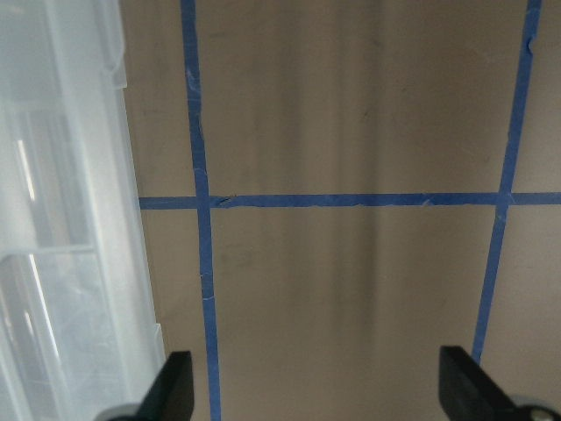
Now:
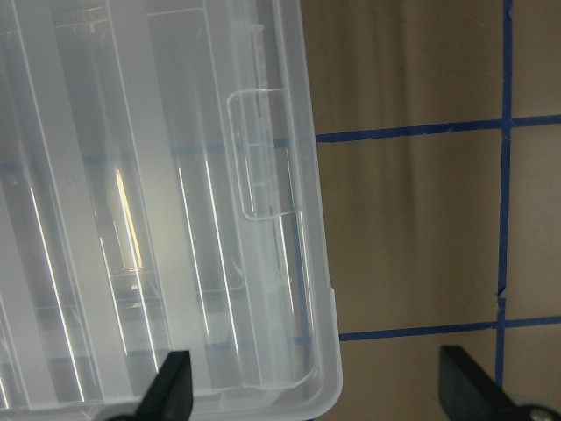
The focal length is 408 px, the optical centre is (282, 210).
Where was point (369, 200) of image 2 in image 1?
[310, 284]
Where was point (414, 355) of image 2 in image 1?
out of view
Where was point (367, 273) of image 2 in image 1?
[302, 371]
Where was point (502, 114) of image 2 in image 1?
[500, 186]
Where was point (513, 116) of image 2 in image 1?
[513, 190]
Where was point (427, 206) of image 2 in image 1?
[386, 296]
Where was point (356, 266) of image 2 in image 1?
[287, 362]
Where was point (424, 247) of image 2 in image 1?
[378, 345]
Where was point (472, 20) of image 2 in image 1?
[476, 52]
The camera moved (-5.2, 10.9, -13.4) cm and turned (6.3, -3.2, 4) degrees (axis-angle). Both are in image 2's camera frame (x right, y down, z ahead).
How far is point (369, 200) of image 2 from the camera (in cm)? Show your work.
Match in image 1: (310, 284)
Lens distortion: small
With the camera's turn undone = (310, 284) rotated by (-6.3, 3.2, -4) degrees = (341, 329)
Shift in y = 329 - 200 = 129 px
Pixels from centre = 329 - 210 = 119 px
Depth = (focal length * move down - pixels from centre * move ahead) / shift = (408 * 10.9 - 119 * (-13.4)) / 129 = (4447.2 - (-1594.6)) / 129 = 6041.8 / 129 = 46.8 cm
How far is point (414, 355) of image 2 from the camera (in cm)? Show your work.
Match in image 1: out of view, so can't triangulate
Depth by eye ≈ 50.7 cm
